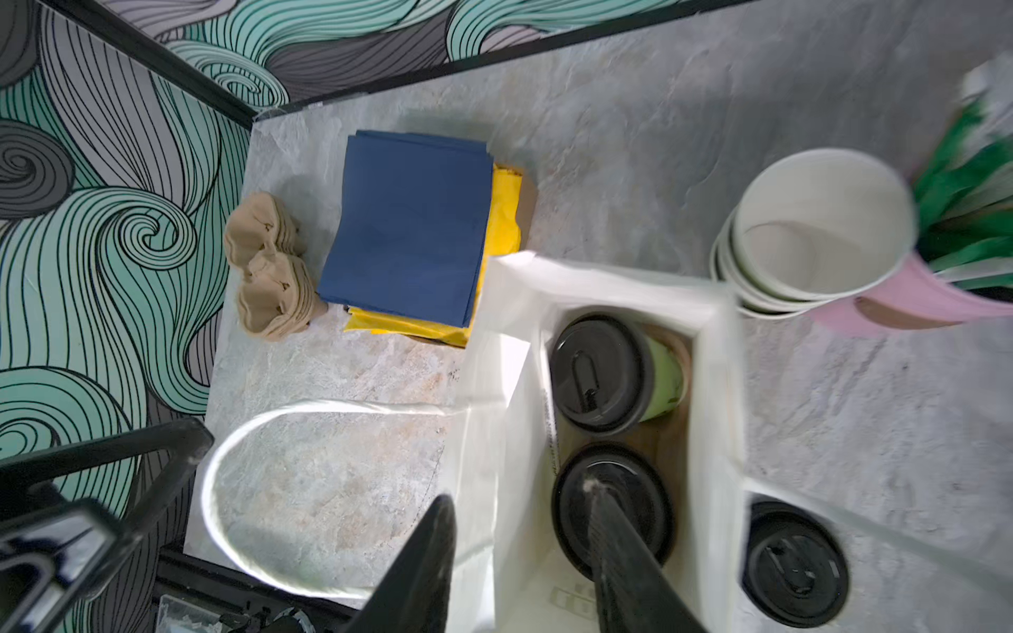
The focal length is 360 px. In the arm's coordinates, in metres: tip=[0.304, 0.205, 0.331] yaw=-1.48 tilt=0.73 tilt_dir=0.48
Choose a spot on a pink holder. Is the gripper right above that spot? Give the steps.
Pink holder: at (904, 306)
Going straight down, the gripper lands at: (596, 433)
Offset right in the image ≈ 0.206 m
Offset up in the image ≈ 0.080 m
Image right, in the arm's axes = (cos(yaw), sin(yaw)) = (cos(-1.48), sin(-1.48)) = (0.091, -0.996)
Image up, in the arm's axes = (-sin(yaw), cos(yaw)) = (0.996, 0.091)
Move = offset right × image right + offset up × image up = 0.206 × (0.091, -0.996) + 0.080 × (0.996, 0.091) = (0.098, -0.198) m
Target = tip + move = (0.304, 0.205) + (0.098, -0.198) = (0.402, 0.007) m
Distance to move = √(0.098² + (-0.198)²) = 0.221 m
Lined up (within 0.02 m)? 0.221 ≥ 0.02, so no
